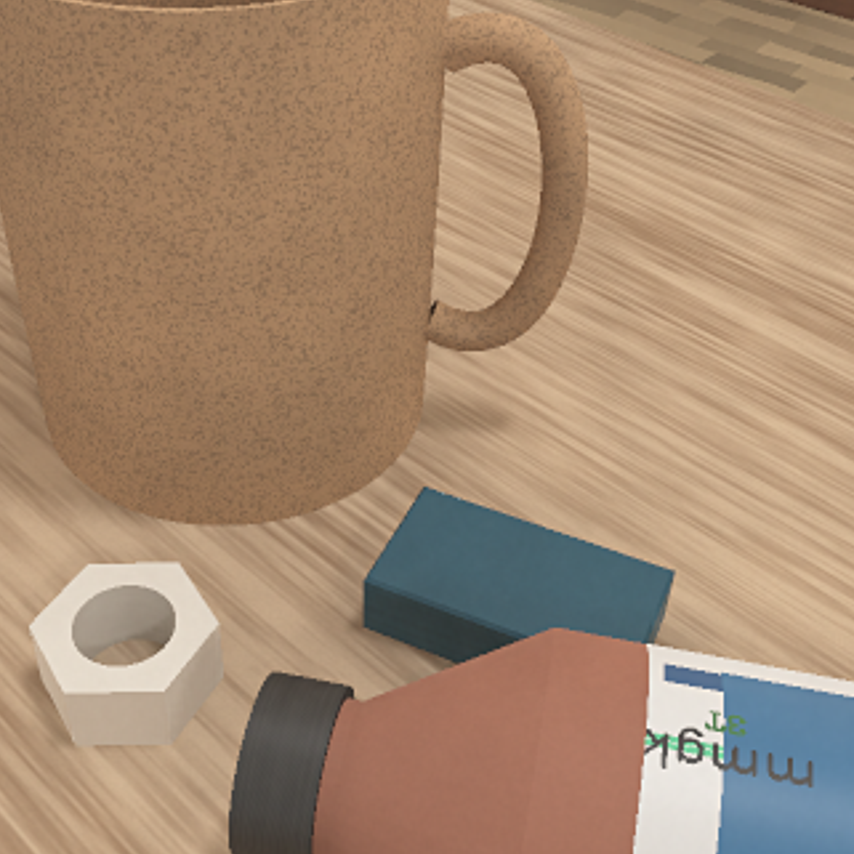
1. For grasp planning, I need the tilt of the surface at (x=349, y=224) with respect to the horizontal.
90°
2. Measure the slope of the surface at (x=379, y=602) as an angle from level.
89°
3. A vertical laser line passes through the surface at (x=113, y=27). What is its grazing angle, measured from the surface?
0°
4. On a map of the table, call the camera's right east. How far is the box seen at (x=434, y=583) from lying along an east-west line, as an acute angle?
24°
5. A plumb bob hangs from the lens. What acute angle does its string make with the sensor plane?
42°
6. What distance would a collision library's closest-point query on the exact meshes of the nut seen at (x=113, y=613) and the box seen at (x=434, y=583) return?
3.1cm
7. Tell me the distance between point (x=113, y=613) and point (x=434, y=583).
6.6cm
